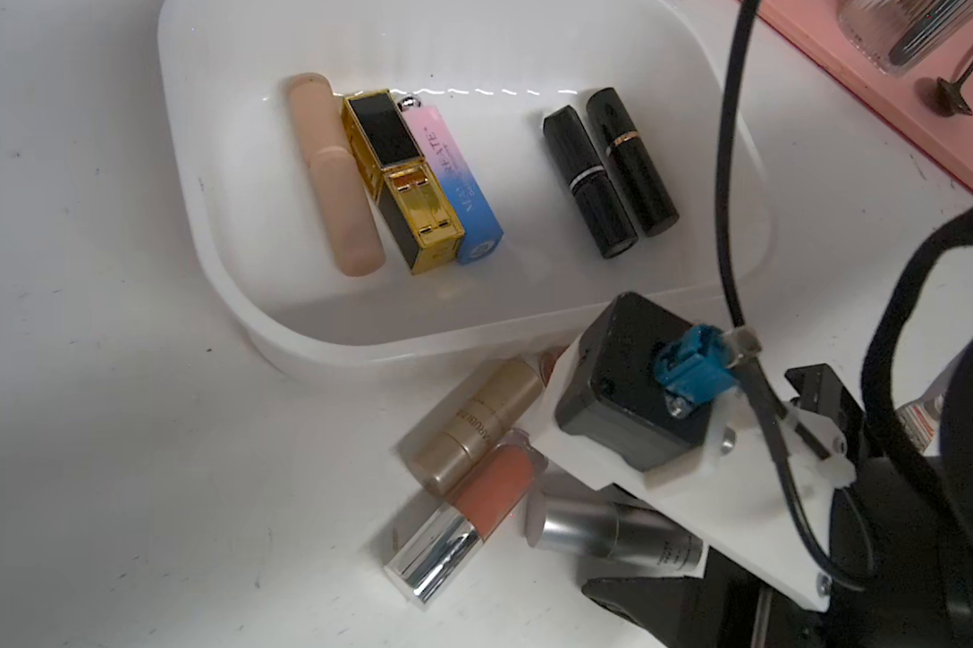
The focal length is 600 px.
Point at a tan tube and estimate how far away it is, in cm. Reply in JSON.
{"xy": [316, 108], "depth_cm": 26.7}
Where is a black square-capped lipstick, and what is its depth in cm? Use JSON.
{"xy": [613, 127], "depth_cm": 32.6}
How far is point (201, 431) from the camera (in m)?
0.228
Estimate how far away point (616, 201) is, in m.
0.308
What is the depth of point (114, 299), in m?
0.233
